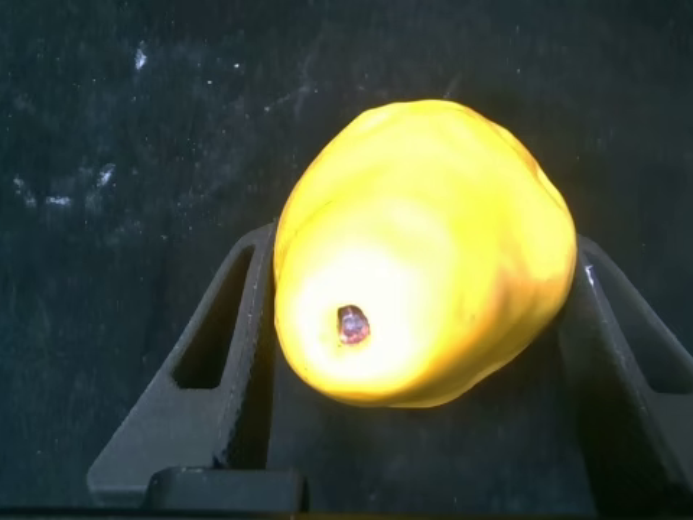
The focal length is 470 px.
Is the gap between the camera and the yellow pear at pixel 417,253 smaller than 13 centimetres? Format: JSON Answer: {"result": true}
What's the range from the camera to the spot at 68,432 (centimeters)? Round it. Format: JSON Answer: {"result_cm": 15}
Quick one: depth of the spot at 59,179 (centimeters)? Round it. Format: JSON Answer: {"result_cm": 15}
how far away is the spot at 279,458 from the spot at 513,226
Give it in centimeters. Round it. Format: JSON Answer: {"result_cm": 10}
The spot at 279,458 — depth (centimeters)? Round it. Format: JSON Answer: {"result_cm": 14}
Could you tell me how far apart the spot at 68,432 and the yellow pear at pixel 417,253 really are (centimeters)? Round it. Format: JSON Answer: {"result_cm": 13}
